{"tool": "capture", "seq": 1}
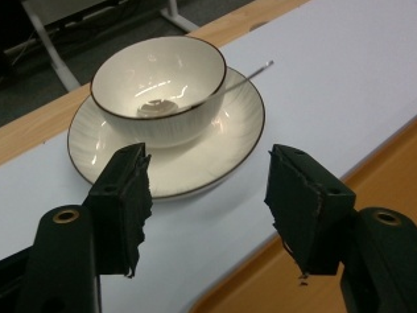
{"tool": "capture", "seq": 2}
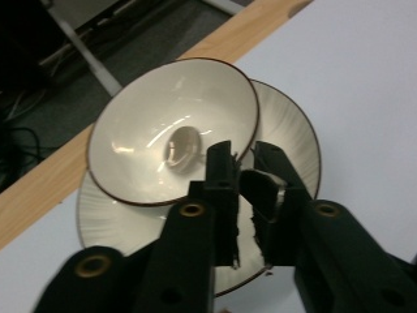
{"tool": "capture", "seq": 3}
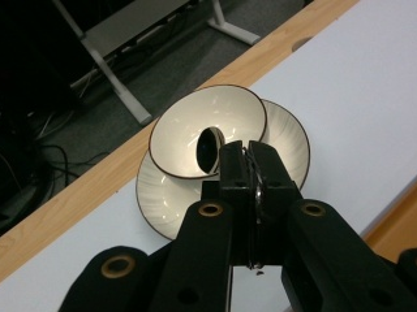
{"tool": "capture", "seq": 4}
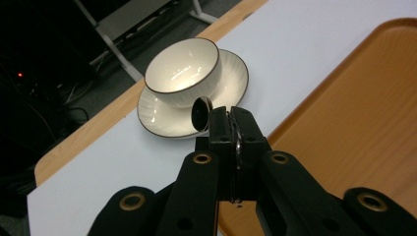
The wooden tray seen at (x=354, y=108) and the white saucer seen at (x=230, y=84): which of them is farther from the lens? the white saucer
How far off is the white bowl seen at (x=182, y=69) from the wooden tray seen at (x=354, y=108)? approximately 24.7 centimetres
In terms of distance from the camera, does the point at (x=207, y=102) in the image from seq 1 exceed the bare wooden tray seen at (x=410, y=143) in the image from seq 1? no
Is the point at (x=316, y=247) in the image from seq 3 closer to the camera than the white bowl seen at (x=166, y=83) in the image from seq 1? yes
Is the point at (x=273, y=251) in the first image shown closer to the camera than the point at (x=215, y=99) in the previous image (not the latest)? yes
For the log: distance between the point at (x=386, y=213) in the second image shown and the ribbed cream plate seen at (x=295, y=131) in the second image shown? approximately 7.9 centimetres
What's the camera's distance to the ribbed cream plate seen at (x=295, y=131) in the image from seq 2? approximately 20.1 centimetres
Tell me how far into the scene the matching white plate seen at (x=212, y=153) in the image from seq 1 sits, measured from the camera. approximately 26.0 centimetres
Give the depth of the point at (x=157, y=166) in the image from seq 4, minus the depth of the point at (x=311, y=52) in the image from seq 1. -6.0 centimetres
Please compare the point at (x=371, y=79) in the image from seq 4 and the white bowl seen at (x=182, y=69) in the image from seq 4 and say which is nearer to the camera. the point at (x=371, y=79) in the image from seq 4
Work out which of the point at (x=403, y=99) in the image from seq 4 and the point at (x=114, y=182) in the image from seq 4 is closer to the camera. the point at (x=403, y=99) in the image from seq 4
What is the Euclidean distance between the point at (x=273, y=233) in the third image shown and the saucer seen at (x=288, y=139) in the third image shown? approximately 21.8 centimetres
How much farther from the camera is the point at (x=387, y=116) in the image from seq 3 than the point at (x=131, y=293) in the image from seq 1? 8.9 centimetres
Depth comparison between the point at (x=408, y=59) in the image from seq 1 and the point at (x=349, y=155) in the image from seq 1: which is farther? the point at (x=408, y=59) in the image from seq 1
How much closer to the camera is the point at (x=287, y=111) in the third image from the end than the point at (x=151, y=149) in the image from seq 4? 11.4 centimetres
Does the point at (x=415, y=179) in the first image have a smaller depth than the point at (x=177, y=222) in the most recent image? no
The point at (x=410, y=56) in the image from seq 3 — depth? approximately 32.1 centimetres
